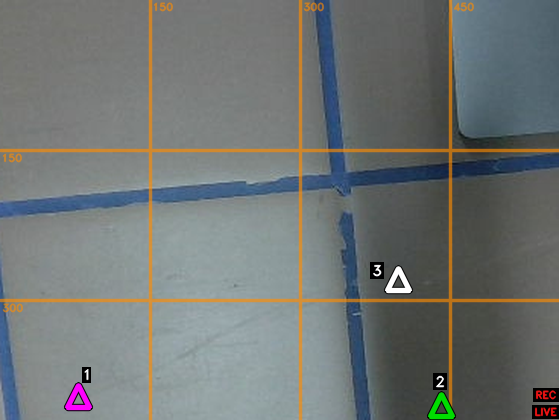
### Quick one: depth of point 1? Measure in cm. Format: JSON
{"answer_cm": 50.4}

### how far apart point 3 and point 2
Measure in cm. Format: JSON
{"answer_cm": 9.4}

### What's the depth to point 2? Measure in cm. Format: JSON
{"answer_cm": 48.0}

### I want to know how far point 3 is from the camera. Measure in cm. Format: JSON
{"answer_cm": 47.7}

